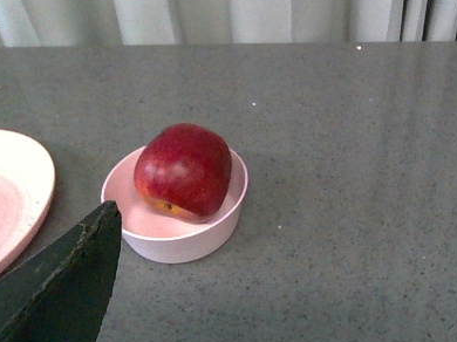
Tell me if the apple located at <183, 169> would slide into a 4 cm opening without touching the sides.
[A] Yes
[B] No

[B]

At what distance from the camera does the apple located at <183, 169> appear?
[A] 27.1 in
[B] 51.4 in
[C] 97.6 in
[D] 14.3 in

[D]

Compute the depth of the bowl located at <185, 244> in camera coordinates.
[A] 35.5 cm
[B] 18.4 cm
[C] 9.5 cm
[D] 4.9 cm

[A]

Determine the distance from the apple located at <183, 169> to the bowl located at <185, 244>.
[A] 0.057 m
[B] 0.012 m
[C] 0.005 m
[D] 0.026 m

[A]

